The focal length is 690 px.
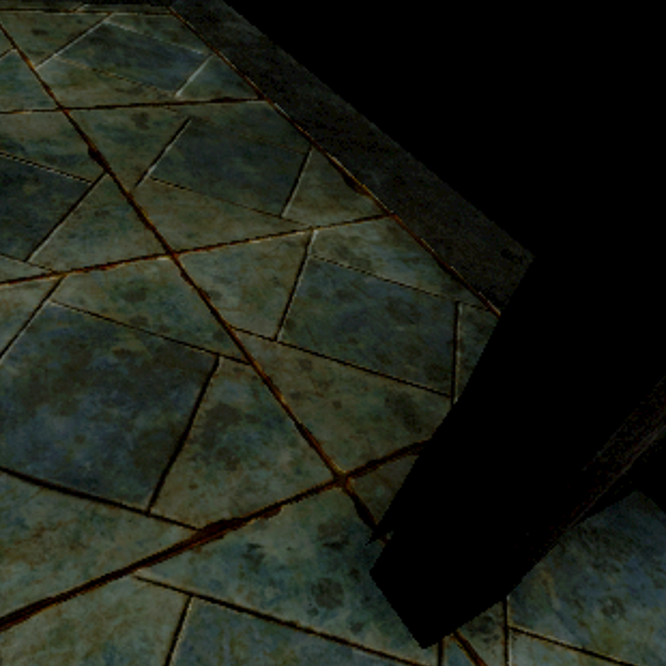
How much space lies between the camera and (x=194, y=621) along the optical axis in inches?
66.5

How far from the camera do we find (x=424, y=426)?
2.44 meters

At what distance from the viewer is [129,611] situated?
166 centimetres

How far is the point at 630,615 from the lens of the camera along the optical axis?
2083mm

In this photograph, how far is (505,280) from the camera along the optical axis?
3209mm

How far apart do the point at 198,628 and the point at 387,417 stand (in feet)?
3.32

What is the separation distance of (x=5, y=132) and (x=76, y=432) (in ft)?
5.87

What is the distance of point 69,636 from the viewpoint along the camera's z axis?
62.0 inches

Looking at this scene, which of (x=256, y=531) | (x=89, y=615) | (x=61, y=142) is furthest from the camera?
(x=61, y=142)

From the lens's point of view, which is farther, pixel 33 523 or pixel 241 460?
pixel 241 460

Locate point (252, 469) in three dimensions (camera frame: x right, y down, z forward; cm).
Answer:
(-25, 43, 209)

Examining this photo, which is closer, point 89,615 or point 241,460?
point 89,615

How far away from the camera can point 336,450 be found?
224cm

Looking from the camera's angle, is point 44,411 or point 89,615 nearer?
point 89,615

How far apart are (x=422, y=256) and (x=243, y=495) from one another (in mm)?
1657

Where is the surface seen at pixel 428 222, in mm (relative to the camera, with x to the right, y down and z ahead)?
(456, -527, 3415)

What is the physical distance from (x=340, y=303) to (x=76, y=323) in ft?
3.43

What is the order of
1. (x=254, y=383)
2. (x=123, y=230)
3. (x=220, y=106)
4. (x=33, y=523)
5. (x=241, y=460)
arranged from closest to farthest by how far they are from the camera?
(x=33, y=523)
(x=241, y=460)
(x=254, y=383)
(x=123, y=230)
(x=220, y=106)

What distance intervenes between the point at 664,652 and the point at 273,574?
118cm

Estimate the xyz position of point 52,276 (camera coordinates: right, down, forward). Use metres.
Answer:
(-1.04, -0.20, 2.49)

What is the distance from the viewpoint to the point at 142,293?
2555mm

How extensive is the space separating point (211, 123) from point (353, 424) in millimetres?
2086

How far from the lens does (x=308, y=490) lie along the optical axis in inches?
82.3
